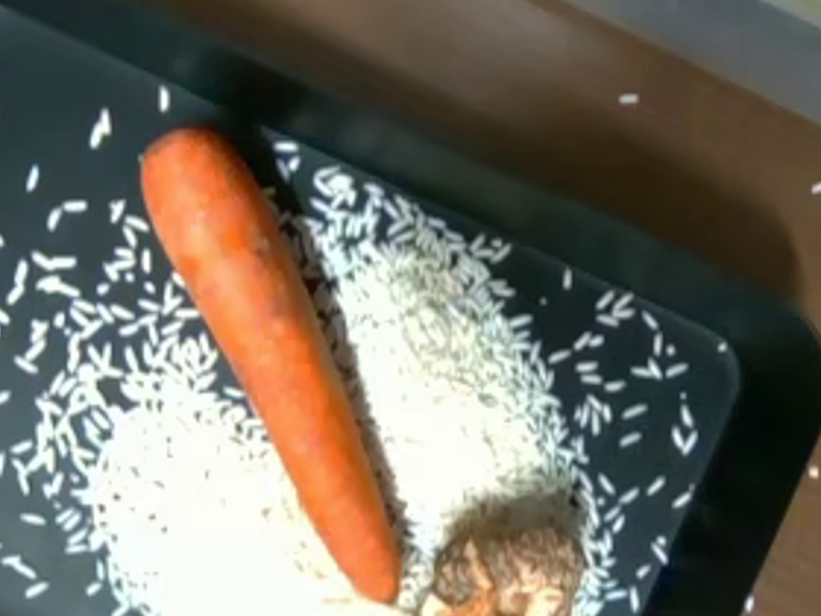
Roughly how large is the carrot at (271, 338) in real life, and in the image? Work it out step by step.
Actual size ≈ 13.2 cm
Endpoints: (171, 136), (396, 588)
Apparent size = sqrt((396 - 171)^2 + (588 - 136)^2) = 505 px
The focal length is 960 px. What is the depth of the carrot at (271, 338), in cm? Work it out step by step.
Distance from the camera = focal length * actual size / apparent size = 960 * 13.2 / 505 = 25.1 cm
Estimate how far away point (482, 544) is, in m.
0.26
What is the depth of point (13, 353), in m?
0.26
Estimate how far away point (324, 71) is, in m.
0.27
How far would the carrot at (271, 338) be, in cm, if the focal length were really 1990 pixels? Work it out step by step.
Distance from the camera = focal length * actual size / apparent size = 1990 * 13.2 / 505 = 52.0 cm
